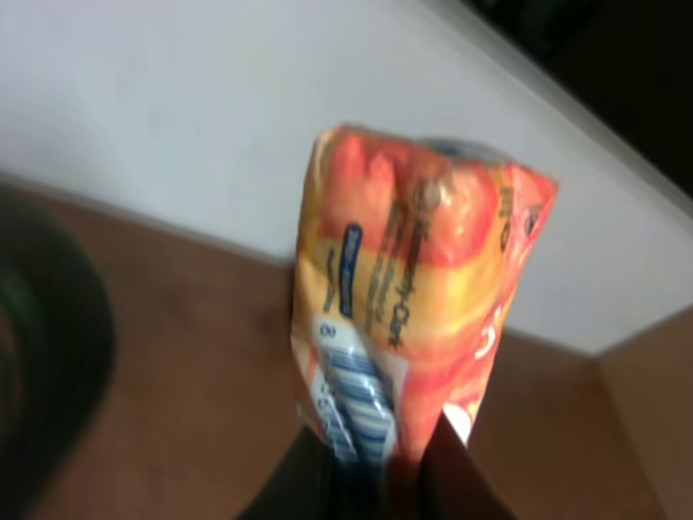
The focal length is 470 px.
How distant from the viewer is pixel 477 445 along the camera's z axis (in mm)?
701

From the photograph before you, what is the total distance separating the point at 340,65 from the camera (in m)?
0.435

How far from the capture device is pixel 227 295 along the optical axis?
0.581 metres

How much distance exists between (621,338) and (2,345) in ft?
3.748

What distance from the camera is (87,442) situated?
40.5cm

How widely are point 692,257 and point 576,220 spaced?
32.6 centimetres

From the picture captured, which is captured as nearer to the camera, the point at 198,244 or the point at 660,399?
the point at 198,244

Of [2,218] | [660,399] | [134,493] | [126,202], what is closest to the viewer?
[134,493]

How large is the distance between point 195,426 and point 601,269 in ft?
2.332

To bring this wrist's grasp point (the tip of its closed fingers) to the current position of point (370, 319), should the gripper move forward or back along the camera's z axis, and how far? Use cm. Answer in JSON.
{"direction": "back", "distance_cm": 2.5}

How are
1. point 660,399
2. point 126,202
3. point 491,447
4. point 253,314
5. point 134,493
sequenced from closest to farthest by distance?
point 134,493 → point 126,202 → point 253,314 → point 491,447 → point 660,399

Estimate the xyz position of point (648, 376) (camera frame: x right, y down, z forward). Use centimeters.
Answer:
(68.1, 26.2, 101.9)

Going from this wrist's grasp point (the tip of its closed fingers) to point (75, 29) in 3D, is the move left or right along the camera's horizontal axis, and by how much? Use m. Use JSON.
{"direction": "left", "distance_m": 0.217}

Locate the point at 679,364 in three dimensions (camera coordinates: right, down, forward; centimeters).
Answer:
(71.9, 22.6, 97.4)

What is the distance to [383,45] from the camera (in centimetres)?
42.8

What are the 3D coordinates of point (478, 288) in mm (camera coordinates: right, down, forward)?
(19, 4, 68)

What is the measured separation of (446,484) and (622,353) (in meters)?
1.215

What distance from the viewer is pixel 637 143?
670mm

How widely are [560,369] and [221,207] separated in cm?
81.5

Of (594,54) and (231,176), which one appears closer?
(231,176)

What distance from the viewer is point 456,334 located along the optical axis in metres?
0.067

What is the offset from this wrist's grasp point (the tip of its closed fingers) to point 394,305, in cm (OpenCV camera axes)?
(0.4, -2.7, -2.8)

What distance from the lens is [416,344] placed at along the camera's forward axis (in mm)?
67

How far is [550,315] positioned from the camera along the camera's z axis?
3.029 ft

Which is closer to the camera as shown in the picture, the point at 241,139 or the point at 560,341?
the point at 241,139

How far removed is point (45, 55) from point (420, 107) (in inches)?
13.23

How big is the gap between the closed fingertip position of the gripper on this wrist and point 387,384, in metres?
0.029
